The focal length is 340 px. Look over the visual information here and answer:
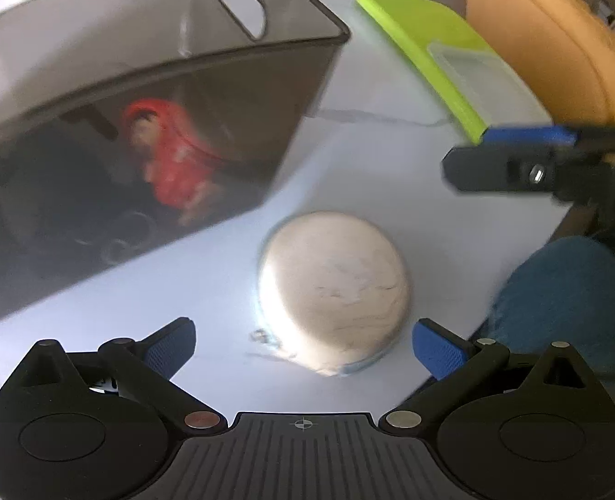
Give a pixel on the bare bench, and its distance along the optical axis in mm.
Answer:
(371,163), 256 mm

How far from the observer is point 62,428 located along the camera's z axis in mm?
47

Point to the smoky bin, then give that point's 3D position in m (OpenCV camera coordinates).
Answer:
(256, 53), at (-0.018, -0.071, 0.109)

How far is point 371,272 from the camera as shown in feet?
0.607

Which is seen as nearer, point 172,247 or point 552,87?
point 172,247

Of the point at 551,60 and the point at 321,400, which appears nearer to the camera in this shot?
the point at 321,400

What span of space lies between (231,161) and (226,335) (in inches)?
3.65

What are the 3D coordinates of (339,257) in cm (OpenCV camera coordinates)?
(1.7, 0.4, 18.3)

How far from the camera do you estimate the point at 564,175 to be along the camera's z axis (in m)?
0.137

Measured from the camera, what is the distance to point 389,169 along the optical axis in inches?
10.22

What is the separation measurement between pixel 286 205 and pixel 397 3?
366 mm

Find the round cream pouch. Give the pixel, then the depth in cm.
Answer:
[332, 295], 17.3 cm

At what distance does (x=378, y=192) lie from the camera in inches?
9.73

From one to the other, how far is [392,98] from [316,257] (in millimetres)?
205

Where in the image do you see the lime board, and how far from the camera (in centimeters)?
(421, 35), 34.5 centimeters

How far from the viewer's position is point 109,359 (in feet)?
0.253

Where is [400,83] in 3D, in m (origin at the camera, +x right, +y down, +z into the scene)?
(0.096, -0.169, 0.314)

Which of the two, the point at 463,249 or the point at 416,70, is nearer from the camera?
the point at 463,249

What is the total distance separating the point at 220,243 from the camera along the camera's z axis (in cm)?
20.3

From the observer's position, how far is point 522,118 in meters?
0.343

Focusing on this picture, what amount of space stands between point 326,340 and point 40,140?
14.8 cm
